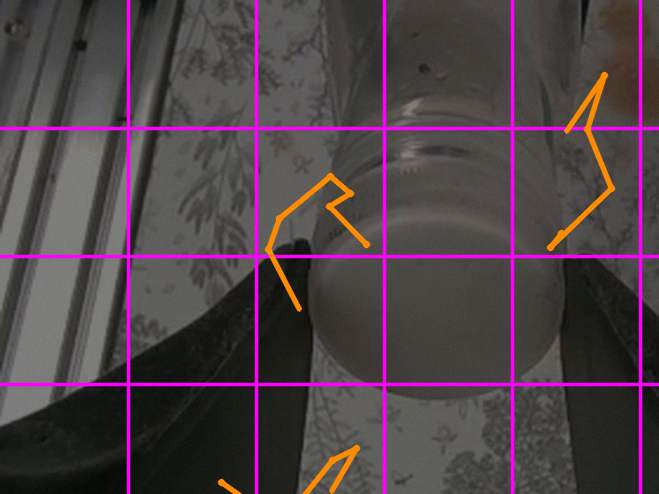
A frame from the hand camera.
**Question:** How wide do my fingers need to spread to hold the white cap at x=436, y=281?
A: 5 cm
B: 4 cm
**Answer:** B

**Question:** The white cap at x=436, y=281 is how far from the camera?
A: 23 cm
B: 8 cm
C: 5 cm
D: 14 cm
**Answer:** D

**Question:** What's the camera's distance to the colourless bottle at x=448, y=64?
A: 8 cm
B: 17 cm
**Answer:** B

